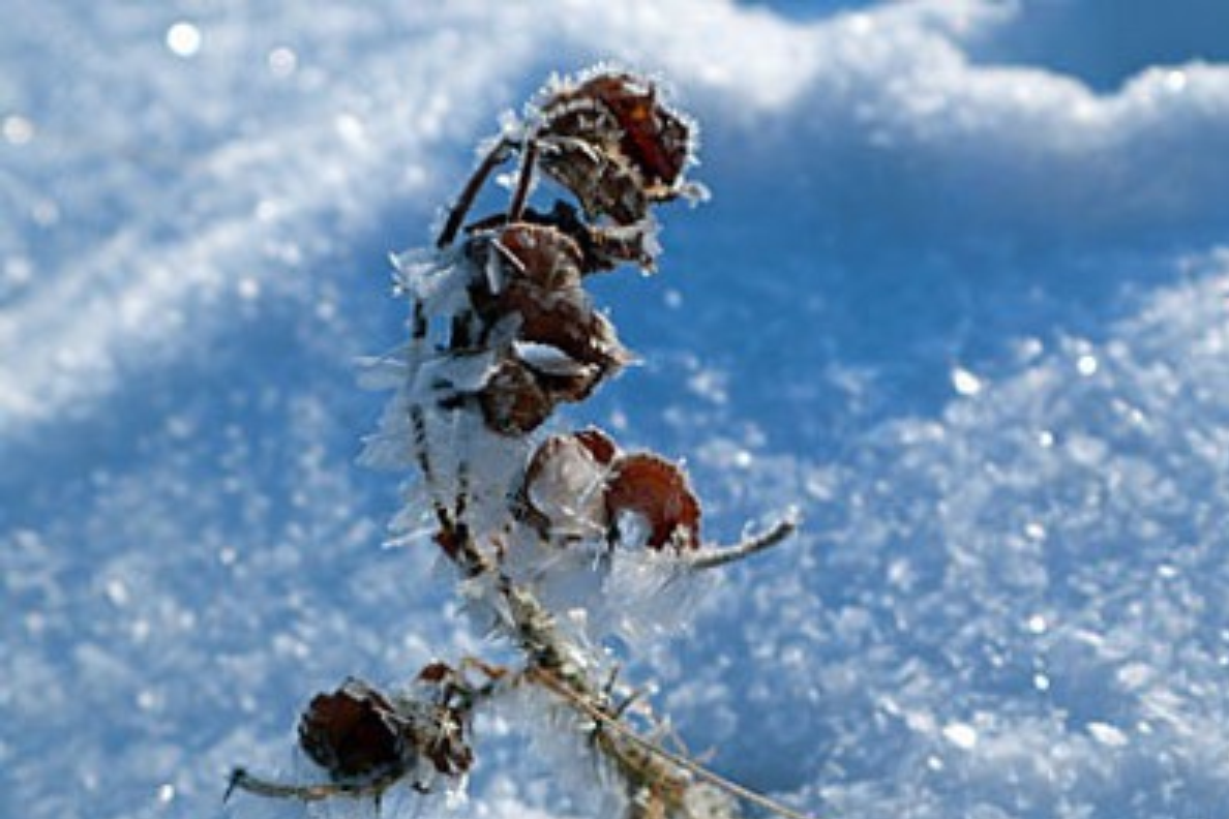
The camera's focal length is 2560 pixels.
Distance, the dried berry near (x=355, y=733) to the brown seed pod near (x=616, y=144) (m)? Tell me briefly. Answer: Roughly 0.048 m in a straight line.
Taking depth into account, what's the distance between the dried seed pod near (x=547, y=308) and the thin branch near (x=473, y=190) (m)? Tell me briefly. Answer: roughly 0.009 m
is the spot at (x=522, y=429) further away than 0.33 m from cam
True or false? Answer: False
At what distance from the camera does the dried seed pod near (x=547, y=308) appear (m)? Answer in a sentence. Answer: Its depth is about 0.161 m.
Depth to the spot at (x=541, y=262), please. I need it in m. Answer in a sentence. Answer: The depth is 0.162 m.
